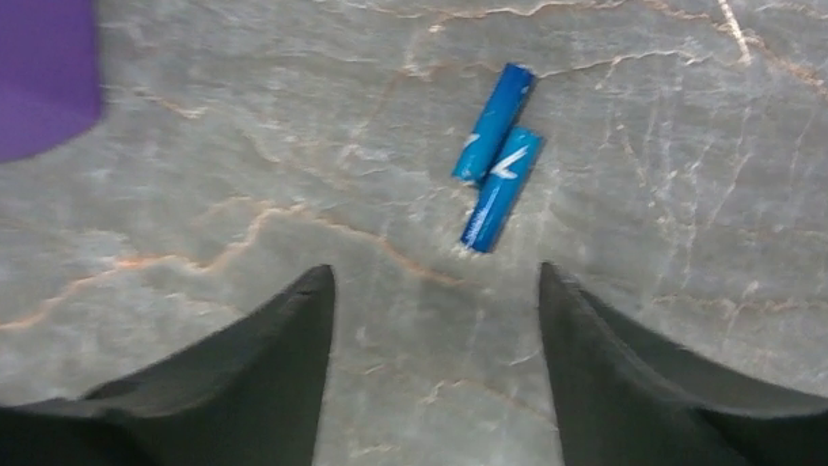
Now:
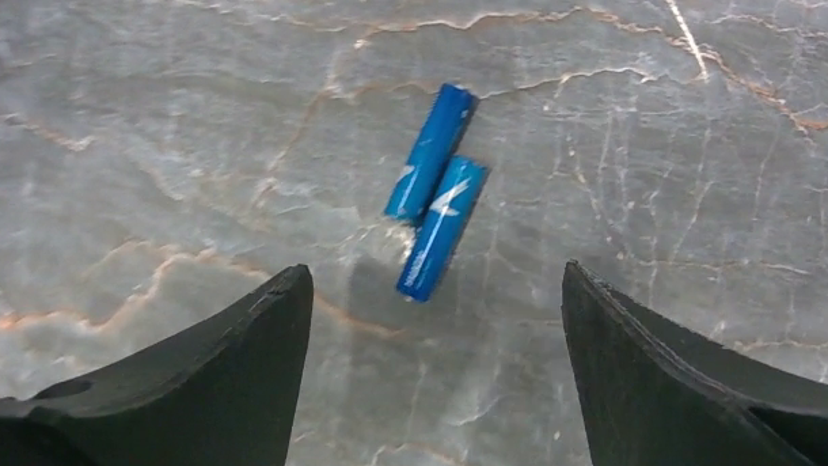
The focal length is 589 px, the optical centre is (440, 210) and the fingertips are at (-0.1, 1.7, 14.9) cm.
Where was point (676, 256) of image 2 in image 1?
[714, 221]
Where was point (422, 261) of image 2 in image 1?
[483, 219]
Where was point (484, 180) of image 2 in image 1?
[541, 149]
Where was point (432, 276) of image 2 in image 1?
[491, 233]
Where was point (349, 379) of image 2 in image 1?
[415, 321]
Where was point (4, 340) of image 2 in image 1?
[128, 277]
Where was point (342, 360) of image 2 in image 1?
[410, 304]
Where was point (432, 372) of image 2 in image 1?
[488, 318]
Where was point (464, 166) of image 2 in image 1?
[523, 135]
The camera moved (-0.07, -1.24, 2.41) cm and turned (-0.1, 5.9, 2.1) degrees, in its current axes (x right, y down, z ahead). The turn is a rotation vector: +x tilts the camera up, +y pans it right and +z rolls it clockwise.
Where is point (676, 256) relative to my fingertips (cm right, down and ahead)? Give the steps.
Same point in image 1: (714, 221)
Lens distortion: small
Corrected for the turn = (714, 221) rotated by (0.1, -5.9, -2.1) degrees = (644, 211)
Disparity in y = 211 - 256 = -45 px
Pixels from centre = 211 - 210 = 1 px
Depth = (focal length * move down - pixels from centre * move ahead) / disparity = (589 * (-1.24) - 1 * 2.41) / (-45) = (-730.36 - 2.41) / (-45) = -732.77 / (-45) = 16.3 cm
Right of the camera = (x - centre x) * depth / focal length = (676 - 440) * 16.3 / 589 = 6.5 cm
Down from the camera = (y - centre y) * depth / focal length = (256 - 210) * 16.3 / 589 = 1.3 cm
From the fingertips = (right, down, depth) - fingertips = (6.5, 1.3, 16.3) - (-0.1, 1.7, 14.9) = (6.6, -0.4, 1.4) cm
Would closing now pinch that exact spot? no
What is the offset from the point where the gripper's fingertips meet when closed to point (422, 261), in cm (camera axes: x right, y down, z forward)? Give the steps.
Same point in image 1: (483, 219)
Lens distortion: small
Corrected for the turn = (483, 219) rotated by (0.1, -5.9, -2.1) degrees = (423, 217)
Disparity in y = 217 - 261 = -44 px
Pixels from centre = 217 - 210 = 7 px
Depth = (focal length * move down - pixels from centre * move ahead) / disparity = (589 * (-1.24) - 7 * 2.41) / (-44) = (-730.36 - 16.87) / (-44) = -747.23 / (-44) = 17.0 cm
Right of the camera = (x - centre x) * depth / focal length = (422 - 440) * 17.0 / 589 = -0.5 cm
Down from the camera = (y - centre y) * depth / focal length = (261 - 210) * 17.0 / 589 = 1.5 cm
From the fingertips = (right, down, depth) - fingertips = (-0.5, 1.5, 17.0) - (-0.1, 1.7, 14.9) = (-0.4, -0.2, 2.1) cm
Would closing now pinch that exact spot? maybe
